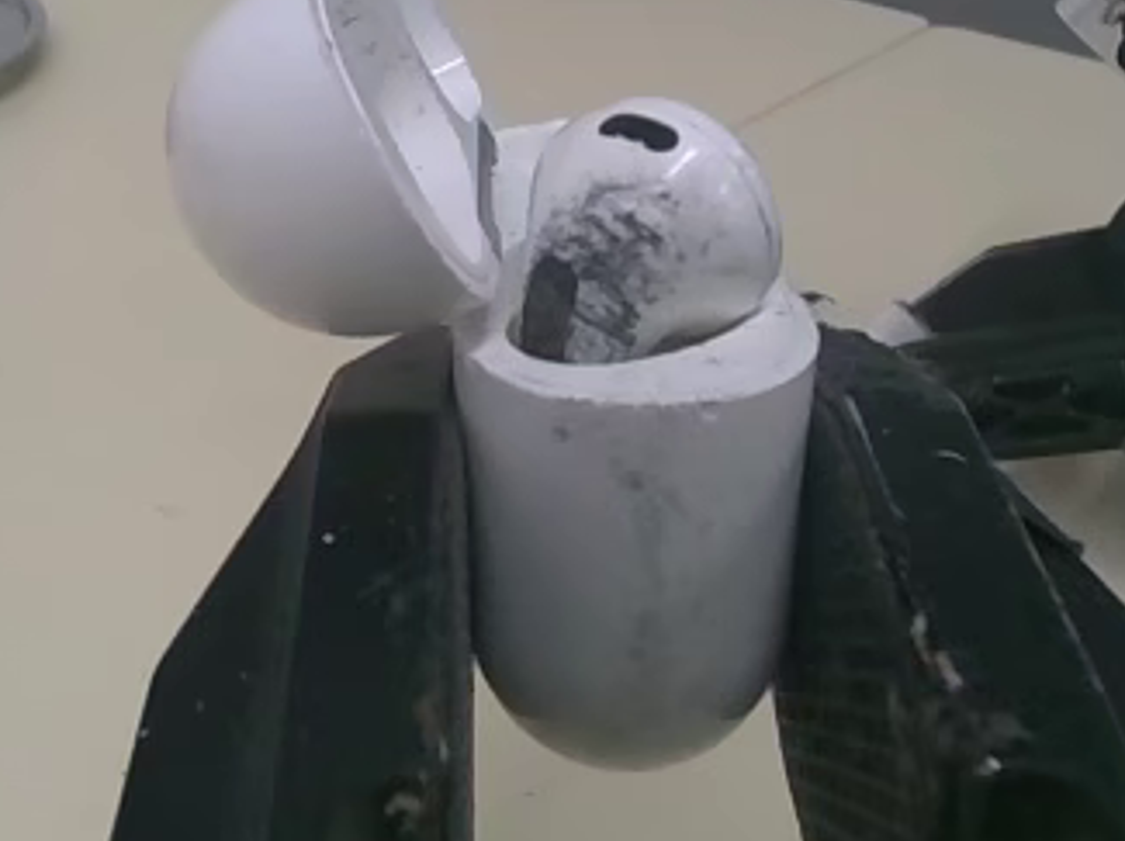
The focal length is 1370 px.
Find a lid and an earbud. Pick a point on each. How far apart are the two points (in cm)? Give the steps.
Lid: pixel (330, 147), depth ≈ 7.3 cm
Earbud: pixel (652, 223), depth ≈ 7.4 cm
Gap in the image plane ≈ 1.8 cm
Depth gap = 7.4 - 7.3 = 0.1 cm
Straight-line distance = √(gap in the image plane² + depth gap²) = √(1.8² + 0.1²) = 1.8 cm
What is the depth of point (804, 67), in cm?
56.4
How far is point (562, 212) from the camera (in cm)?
7.5
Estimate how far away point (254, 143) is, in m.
0.07
